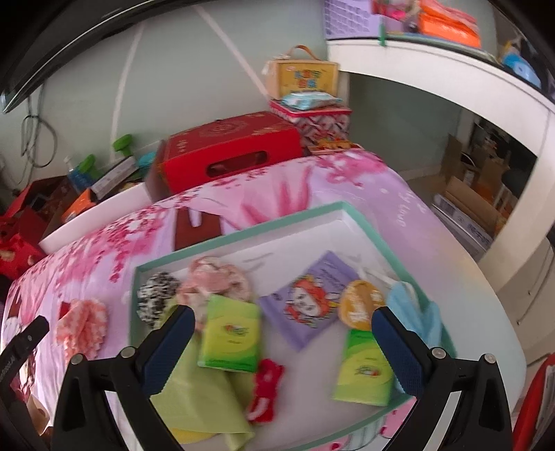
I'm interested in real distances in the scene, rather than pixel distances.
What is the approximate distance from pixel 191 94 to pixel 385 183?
0.603 meters

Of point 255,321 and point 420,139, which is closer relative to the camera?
point 255,321

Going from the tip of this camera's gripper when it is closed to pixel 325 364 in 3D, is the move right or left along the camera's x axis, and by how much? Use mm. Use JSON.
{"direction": "right", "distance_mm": 39}

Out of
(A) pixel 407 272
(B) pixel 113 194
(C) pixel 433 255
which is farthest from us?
(B) pixel 113 194

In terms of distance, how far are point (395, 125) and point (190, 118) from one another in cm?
92.4

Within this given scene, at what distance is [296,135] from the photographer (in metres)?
0.471

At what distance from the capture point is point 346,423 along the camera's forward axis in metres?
0.127

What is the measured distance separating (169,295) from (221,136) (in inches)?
16.58

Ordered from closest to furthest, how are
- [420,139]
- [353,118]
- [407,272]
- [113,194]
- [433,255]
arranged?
1. [407,272]
2. [433,255]
3. [113,194]
4. [353,118]
5. [420,139]

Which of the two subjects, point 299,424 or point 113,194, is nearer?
point 299,424

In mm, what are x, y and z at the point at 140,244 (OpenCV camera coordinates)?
(-226, -1, 290)

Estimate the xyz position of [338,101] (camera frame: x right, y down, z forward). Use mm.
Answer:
(164, -410, 494)

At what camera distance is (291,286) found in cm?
19.8

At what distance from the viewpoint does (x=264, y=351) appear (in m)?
0.179

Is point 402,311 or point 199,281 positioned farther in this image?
point 199,281

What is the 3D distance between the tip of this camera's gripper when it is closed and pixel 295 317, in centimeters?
5.8

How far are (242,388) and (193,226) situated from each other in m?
0.238

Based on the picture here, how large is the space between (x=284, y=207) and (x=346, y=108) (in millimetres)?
450

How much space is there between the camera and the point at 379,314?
0.094 meters

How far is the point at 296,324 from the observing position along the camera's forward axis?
0.176 m

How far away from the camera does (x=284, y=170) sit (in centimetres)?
38.2

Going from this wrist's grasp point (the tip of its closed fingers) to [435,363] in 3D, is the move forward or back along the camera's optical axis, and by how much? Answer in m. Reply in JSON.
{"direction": "back", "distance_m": 0.074}

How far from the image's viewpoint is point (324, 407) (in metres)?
0.140

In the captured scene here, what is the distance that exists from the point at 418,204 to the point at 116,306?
1.602ft

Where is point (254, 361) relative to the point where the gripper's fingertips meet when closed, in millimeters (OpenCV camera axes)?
(-23, 60, 28)

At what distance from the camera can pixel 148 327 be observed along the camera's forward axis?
197mm

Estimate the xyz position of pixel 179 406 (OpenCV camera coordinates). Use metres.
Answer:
(-0.082, 0.130, 0.121)
